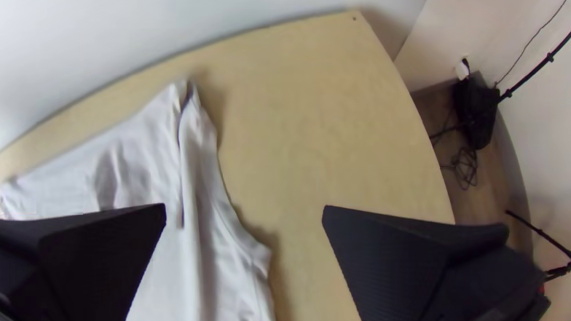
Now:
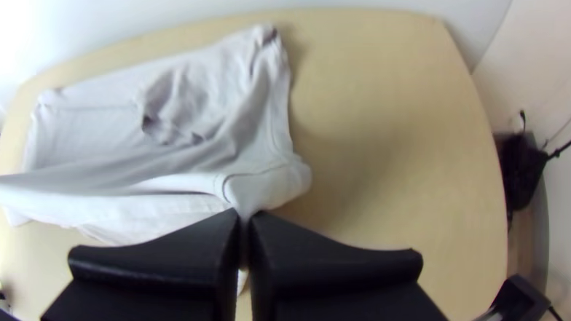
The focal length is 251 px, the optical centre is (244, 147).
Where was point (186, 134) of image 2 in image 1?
hidden
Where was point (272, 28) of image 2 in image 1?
[186, 85]
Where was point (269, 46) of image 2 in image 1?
[188, 108]
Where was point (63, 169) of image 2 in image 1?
hidden
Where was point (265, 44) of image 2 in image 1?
[183, 107]
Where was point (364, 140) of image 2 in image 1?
[300, 184]
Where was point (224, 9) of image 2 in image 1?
[138, 63]
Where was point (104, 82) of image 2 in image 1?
[52, 170]
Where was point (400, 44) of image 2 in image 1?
[322, 62]
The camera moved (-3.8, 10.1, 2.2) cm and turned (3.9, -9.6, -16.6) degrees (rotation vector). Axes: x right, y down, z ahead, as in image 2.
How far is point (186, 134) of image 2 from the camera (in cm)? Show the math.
Same point in image 1: hidden, so can't triangulate
Depth by eye: about 33.1 cm
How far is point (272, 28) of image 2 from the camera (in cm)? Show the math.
Same point in image 1: (186, 85)
Lens distortion: too large to triangulate
Depth by eye: about 36.0 cm
